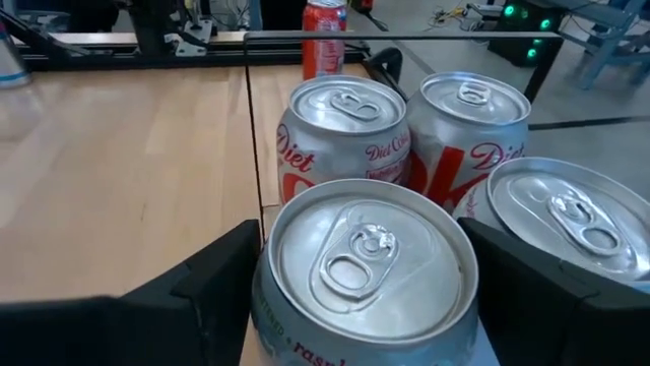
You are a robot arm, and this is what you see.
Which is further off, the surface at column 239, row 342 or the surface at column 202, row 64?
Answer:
the surface at column 202, row 64
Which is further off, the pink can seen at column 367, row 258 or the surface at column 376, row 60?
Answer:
the surface at column 376, row 60
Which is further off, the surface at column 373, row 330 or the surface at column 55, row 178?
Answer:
the surface at column 55, row 178
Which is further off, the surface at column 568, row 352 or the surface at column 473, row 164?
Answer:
the surface at column 473, row 164
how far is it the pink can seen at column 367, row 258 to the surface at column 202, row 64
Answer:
22.6 in
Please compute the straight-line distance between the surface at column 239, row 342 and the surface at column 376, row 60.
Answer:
21.5 in
